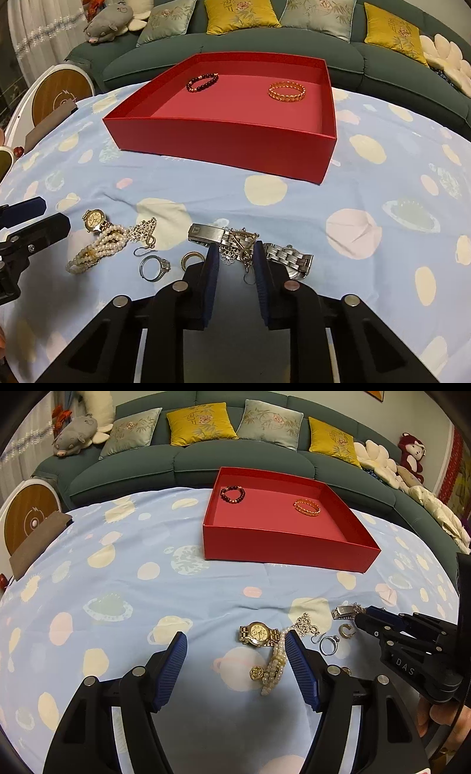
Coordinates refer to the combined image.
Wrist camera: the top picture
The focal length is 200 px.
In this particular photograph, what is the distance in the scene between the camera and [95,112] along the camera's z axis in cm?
32.9

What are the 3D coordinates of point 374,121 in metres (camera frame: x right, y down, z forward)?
(0.191, -0.097, 0.215)

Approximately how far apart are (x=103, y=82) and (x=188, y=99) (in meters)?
1.122

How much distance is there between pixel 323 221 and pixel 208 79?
1.049 feet

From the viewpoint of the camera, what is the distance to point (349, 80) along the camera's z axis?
0.635 meters

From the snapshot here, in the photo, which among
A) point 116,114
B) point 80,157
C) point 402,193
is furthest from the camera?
point 80,157

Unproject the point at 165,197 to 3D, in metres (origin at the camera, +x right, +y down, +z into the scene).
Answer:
(-0.060, 0.005, 0.164)

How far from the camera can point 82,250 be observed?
0.416 ft

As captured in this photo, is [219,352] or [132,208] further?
[132,208]

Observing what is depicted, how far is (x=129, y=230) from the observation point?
0.149 m

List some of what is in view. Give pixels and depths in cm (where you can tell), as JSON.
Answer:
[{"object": "gold bangle", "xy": [287, 92]}, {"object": "stone", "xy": [153, 268], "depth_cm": 12.8}, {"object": "silver link-band watch", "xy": [284, 257]}, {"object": "dark beaded bracelet", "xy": [202, 82]}, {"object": "small gold hoop", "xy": [191, 259]}, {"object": "shallow red rectangular tray", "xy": [222, 144], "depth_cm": 16.2}]

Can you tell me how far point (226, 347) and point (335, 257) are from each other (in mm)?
93

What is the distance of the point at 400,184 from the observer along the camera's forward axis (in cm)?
15.0

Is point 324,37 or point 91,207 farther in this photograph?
point 324,37

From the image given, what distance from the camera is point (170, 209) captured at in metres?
0.154

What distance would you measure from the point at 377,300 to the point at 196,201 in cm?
15.7

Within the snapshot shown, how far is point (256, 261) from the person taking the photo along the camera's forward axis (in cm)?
10.3

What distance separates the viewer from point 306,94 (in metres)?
0.263
